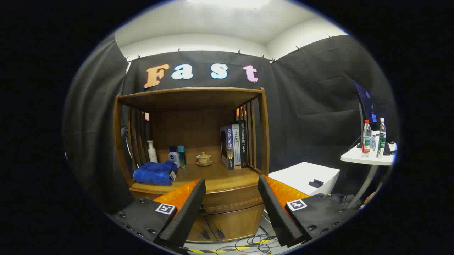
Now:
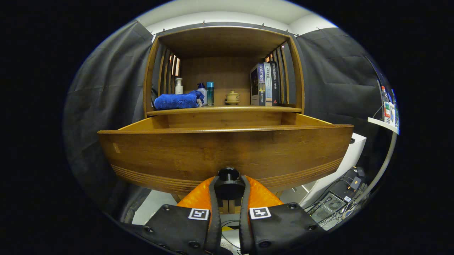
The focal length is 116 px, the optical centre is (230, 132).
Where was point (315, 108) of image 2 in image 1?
[290, 143]
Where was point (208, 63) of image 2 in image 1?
[177, 118]
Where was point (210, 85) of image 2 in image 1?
[181, 149]
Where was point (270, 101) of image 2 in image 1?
[239, 165]
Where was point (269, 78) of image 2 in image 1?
[238, 142]
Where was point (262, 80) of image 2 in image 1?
[230, 146]
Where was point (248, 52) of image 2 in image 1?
[217, 106]
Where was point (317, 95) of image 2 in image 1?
[290, 130]
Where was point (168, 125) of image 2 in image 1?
hidden
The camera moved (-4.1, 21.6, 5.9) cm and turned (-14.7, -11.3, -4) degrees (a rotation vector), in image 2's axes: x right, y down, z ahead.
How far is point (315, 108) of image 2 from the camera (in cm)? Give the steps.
Match in image 1: (290, 143)
Lens distortion: too large to triangulate
Depth by eye ~ 100.8 cm
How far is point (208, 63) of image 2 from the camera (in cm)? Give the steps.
Match in image 1: (177, 118)
Lens distortion: too large to triangulate
Depth by eye ~ 60.1 cm
